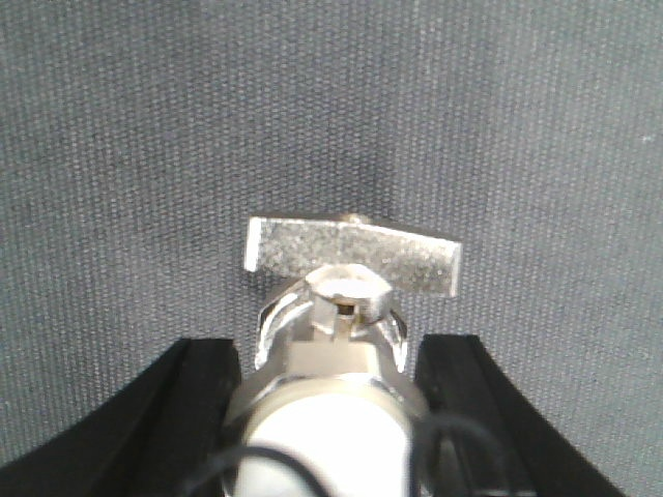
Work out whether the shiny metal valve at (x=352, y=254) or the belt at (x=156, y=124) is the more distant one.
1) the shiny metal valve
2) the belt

2) the belt

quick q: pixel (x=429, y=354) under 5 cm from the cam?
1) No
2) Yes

1) No

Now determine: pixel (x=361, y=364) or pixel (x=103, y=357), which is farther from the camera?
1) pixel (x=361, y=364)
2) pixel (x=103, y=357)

2) pixel (x=103, y=357)

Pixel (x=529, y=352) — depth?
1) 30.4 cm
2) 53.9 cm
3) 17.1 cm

3) 17.1 cm

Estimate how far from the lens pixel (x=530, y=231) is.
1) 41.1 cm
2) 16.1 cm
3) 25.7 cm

2) 16.1 cm

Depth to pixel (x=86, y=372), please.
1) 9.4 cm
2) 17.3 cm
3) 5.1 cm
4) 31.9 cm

2) 17.3 cm

